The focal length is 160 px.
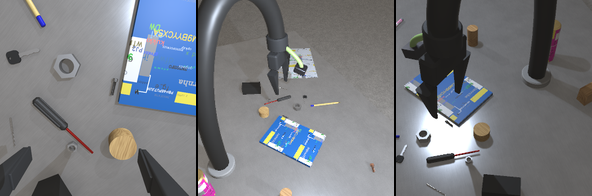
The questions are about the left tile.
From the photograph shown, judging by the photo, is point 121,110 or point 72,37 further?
point 121,110

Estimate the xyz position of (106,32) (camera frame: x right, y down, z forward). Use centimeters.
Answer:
(1.2, -9.3, 22.0)

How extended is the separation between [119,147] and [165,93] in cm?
10.8

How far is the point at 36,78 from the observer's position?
0.238 metres

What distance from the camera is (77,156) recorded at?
275 millimetres

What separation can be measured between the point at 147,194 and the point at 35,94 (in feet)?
0.904

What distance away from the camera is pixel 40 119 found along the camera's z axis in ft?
0.841

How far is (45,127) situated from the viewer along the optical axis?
0.853 feet

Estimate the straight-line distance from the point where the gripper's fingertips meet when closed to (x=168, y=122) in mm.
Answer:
186

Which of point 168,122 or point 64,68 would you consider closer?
point 64,68

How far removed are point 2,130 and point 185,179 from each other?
0.336m

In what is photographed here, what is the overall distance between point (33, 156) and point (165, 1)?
0.313m

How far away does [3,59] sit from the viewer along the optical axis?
23.1 cm

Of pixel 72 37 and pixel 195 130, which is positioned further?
pixel 195 130

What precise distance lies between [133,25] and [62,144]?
220 mm

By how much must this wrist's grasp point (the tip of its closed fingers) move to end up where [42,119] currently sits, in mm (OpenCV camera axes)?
(-81, -8, 136)

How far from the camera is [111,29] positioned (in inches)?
8.62

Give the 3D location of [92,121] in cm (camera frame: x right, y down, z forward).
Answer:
(-0.8, 4.0, 25.7)

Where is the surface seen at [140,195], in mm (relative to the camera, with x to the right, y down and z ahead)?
(82, 187, 297)

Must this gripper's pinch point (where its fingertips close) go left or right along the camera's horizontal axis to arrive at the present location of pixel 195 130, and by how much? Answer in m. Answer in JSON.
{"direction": "right", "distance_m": 0.174}

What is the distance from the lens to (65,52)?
8.96 inches

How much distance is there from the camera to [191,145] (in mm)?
267

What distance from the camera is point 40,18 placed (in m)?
0.210

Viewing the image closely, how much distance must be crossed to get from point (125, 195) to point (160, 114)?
174 millimetres
